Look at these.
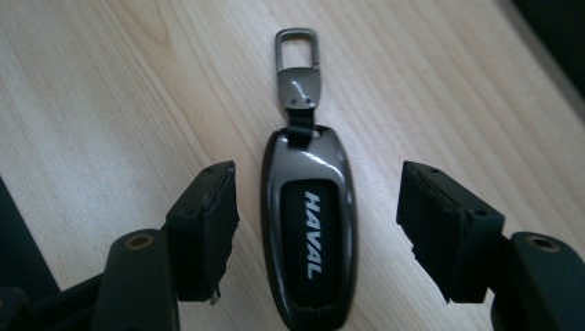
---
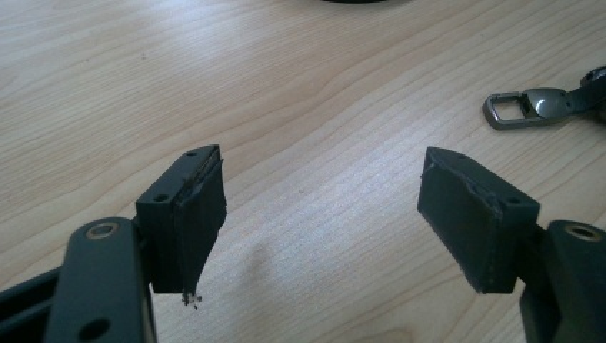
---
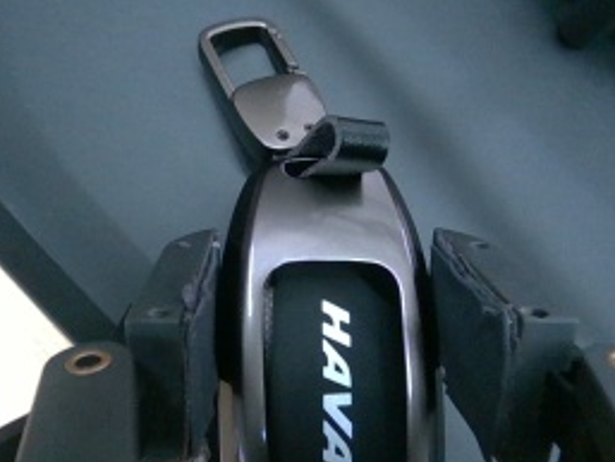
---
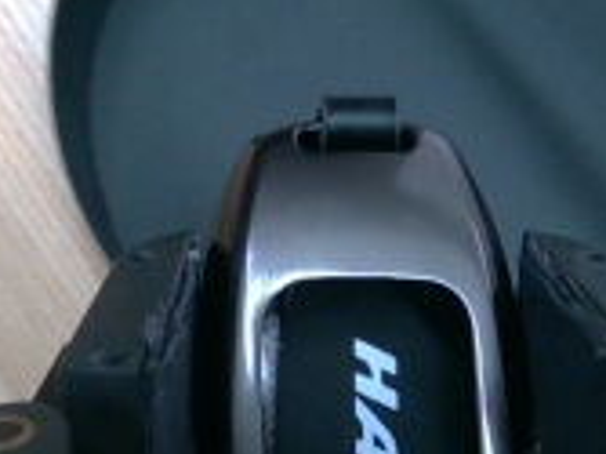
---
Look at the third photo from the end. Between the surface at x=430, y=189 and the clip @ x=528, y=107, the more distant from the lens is the clip @ x=528, y=107.
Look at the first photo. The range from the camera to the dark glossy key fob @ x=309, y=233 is 5.1 inches.
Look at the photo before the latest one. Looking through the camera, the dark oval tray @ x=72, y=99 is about 5.2 inches away.
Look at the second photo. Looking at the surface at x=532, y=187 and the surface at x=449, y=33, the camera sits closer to the surface at x=532, y=187.
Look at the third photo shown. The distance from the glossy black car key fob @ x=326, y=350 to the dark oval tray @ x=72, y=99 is 3.8 inches.
